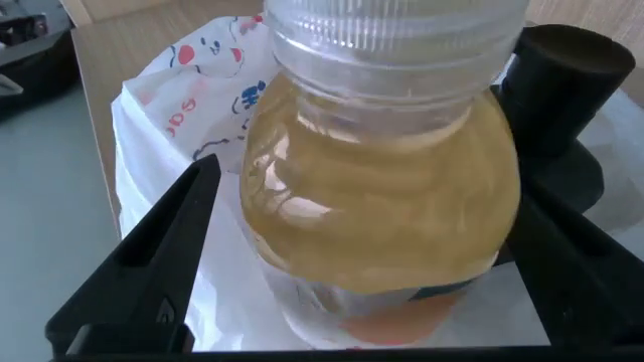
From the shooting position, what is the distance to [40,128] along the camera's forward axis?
123.6 centimetres

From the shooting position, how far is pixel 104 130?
0.955 feet

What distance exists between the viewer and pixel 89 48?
40.3 centimetres

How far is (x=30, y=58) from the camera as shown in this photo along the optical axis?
122.5 centimetres

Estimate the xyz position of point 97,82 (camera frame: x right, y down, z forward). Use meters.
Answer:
(-0.238, -0.103, 0.347)

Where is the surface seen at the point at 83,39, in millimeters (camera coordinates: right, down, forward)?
(-306, -181, 419)

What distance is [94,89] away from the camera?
1.106 ft

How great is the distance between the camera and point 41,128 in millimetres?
1236

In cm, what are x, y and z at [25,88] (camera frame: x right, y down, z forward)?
(-112.5, -34.7, 124.0)

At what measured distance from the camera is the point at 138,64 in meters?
0.375

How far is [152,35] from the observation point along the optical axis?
428 mm

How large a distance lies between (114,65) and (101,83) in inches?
1.59

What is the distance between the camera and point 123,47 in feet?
1.331

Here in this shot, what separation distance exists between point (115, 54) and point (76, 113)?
117.1cm
